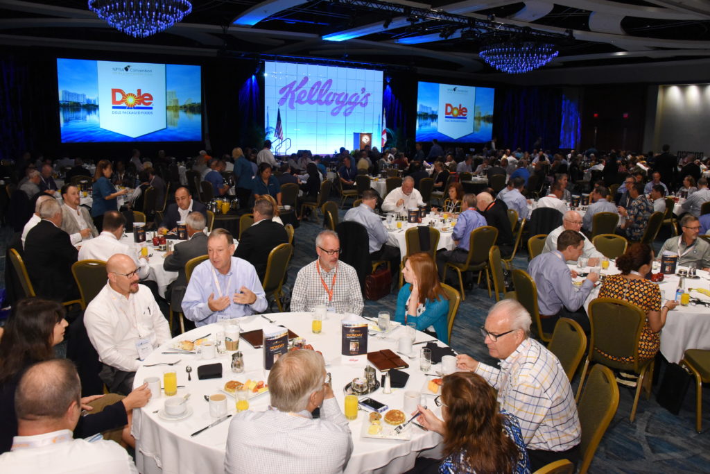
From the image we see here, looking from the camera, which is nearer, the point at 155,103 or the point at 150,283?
the point at 150,283

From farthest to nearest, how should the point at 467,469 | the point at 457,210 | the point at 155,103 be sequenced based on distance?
the point at 155,103 → the point at 457,210 → the point at 467,469

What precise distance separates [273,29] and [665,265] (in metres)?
13.8

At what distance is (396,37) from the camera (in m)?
17.5

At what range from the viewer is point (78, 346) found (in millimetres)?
3426

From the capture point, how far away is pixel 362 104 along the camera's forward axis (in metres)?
20.3

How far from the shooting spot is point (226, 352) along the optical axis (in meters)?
3.34

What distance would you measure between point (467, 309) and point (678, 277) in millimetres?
2242

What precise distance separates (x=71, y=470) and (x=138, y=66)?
55.7 feet

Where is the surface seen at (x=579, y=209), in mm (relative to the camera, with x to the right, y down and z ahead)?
(3824, -460, 9320)

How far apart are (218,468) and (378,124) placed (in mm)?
19374

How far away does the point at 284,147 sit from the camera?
18938 mm

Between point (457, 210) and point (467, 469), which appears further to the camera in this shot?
point (457, 210)

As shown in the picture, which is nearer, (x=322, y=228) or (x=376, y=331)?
(x=376, y=331)

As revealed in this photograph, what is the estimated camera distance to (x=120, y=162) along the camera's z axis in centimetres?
1235

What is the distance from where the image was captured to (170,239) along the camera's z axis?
6.00 m

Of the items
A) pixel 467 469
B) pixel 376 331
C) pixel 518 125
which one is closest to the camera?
pixel 467 469

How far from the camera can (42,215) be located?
5227 mm

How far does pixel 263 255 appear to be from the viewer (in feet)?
18.3

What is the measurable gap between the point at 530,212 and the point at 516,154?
11.4m

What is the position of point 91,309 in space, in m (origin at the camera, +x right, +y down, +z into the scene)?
(-1.66, 0.46, 3.44)

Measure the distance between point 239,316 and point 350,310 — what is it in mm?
857

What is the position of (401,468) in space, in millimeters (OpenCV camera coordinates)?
(216, 1082, 2570)
